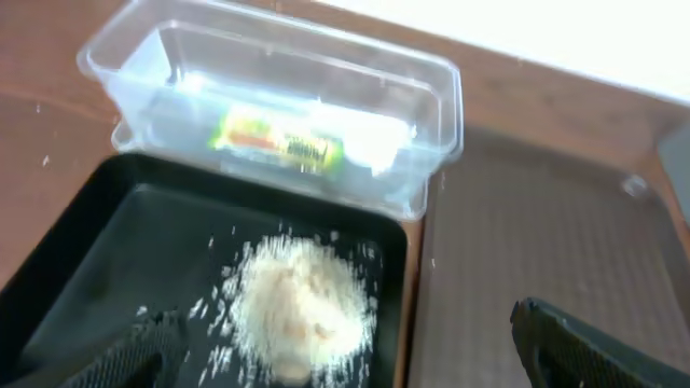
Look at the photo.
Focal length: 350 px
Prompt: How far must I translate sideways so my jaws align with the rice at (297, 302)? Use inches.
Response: left: 1.6

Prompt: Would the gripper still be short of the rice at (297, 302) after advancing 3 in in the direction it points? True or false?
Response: true

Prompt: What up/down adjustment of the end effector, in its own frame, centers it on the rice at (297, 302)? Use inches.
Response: down: 5.3

